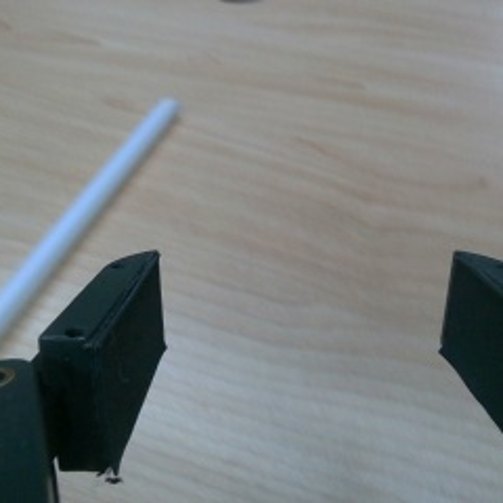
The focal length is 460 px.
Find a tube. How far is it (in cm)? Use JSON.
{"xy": [61, 242], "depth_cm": 20.0}
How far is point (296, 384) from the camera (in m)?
0.167
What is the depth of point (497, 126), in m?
0.244
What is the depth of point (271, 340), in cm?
17.7
